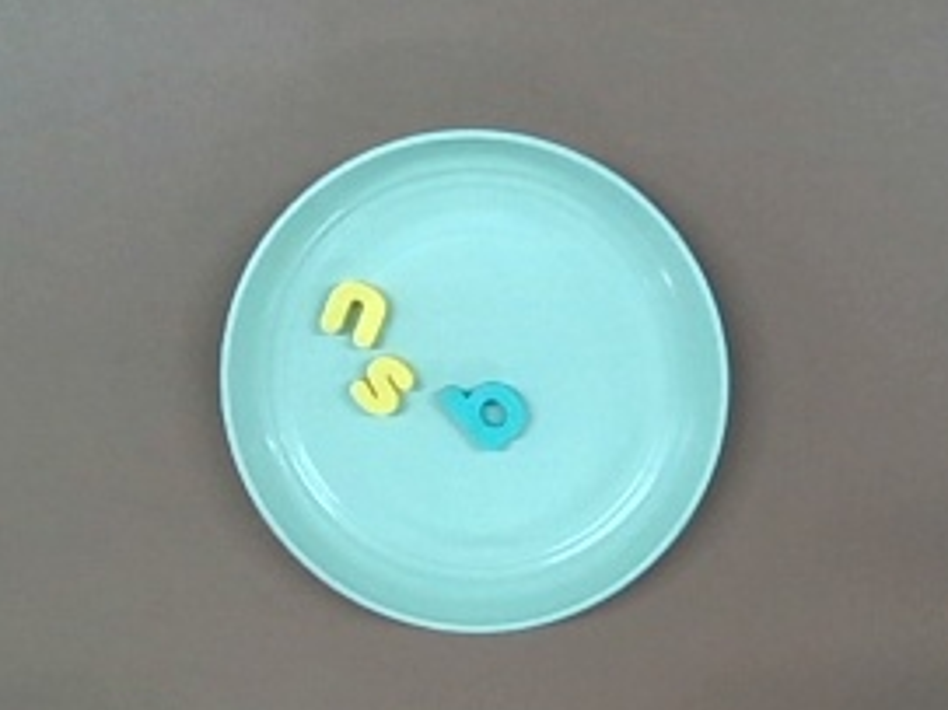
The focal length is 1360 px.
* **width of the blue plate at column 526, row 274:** 19.8 centimetres
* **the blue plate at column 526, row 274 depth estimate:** 53.7 centimetres
